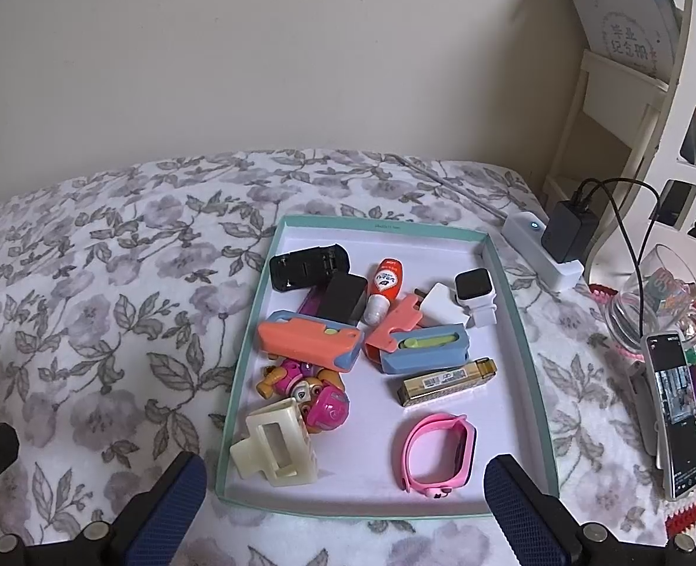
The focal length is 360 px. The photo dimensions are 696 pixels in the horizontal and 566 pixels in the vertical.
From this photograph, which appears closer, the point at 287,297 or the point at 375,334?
the point at 375,334

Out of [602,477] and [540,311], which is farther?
[540,311]

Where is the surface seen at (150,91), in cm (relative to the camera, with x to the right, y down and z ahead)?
(-33.9, -36.0, 51.3)

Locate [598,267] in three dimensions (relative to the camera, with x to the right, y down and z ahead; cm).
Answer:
(33.1, -3.7, 40.1)

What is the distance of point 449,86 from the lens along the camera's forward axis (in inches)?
20.96

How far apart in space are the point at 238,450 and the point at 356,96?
550 mm

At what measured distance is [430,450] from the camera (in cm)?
23.7

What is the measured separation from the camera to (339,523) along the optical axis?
7.84 inches

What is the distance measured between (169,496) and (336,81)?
0.603 meters

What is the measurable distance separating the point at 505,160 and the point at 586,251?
0.923 feet

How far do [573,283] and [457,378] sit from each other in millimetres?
239

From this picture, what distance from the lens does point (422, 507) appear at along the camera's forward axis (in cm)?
20.6

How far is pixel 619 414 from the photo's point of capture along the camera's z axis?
260mm

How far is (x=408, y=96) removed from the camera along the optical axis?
548 millimetres

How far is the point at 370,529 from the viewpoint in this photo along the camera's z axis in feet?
0.644

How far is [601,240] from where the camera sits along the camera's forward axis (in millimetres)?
383

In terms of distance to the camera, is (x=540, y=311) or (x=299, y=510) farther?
(x=540, y=311)

